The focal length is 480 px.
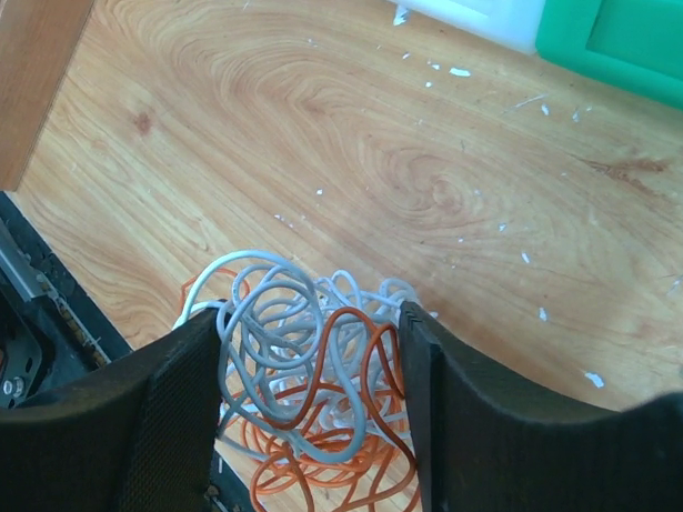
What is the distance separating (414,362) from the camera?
0.121 m

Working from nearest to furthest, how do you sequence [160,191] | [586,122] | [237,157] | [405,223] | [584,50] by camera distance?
1. [584,50]
2. [586,122]
3. [405,223]
4. [237,157]
5. [160,191]

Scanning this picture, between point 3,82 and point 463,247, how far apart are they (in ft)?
1.089

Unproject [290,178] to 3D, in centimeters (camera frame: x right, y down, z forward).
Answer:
(-2.5, -3.8, 23.2)

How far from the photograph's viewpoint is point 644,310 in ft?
0.508

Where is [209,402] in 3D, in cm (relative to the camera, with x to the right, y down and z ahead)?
(-3.4, 3.8, 12.2)

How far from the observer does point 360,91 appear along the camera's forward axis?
21.6 cm

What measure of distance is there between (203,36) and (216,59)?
20 mm

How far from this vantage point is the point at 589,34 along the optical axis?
136mm

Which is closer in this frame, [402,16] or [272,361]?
[272,361]

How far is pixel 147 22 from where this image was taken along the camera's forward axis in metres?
0.300

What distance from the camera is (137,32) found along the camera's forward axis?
30.5 centimetres

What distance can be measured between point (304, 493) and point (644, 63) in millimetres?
189

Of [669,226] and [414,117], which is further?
[414,117]

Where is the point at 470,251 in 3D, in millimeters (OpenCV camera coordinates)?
(50, -2, 185)

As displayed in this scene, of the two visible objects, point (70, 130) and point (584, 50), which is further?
point (70, 130)

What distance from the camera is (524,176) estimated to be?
177 mm

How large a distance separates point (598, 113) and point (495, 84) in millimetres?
39

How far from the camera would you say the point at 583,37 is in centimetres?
13.7

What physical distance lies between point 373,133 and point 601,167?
91 millimetres

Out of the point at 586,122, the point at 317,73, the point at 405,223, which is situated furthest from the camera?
the point at 317,73

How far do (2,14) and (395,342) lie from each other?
331mm

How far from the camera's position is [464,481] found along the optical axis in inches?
3.03
